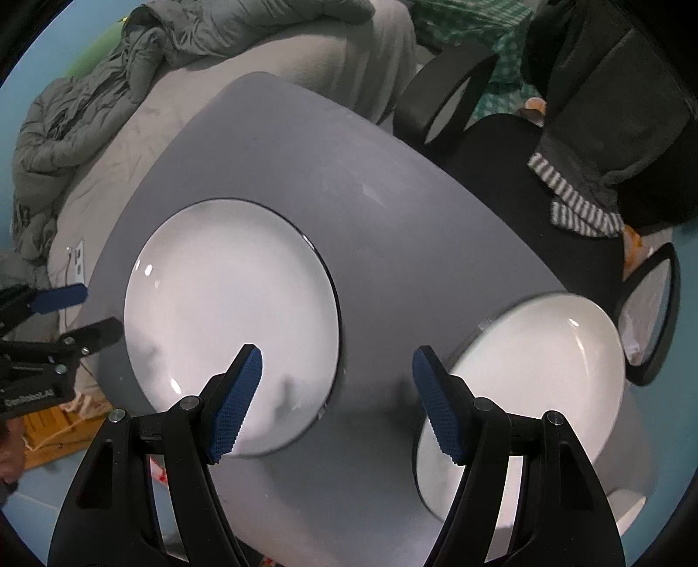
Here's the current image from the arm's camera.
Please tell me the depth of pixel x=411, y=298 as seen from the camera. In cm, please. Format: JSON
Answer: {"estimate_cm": 16.6}
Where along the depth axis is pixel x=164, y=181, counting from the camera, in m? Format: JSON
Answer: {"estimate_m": 0.196}
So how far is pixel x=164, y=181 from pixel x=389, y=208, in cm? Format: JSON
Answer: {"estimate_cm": 20.0}
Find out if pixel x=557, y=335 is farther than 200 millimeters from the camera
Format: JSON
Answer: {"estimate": false}
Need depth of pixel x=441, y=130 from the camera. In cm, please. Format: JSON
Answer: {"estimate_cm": 40.2}
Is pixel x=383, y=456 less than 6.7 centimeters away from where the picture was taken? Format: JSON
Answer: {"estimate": false}
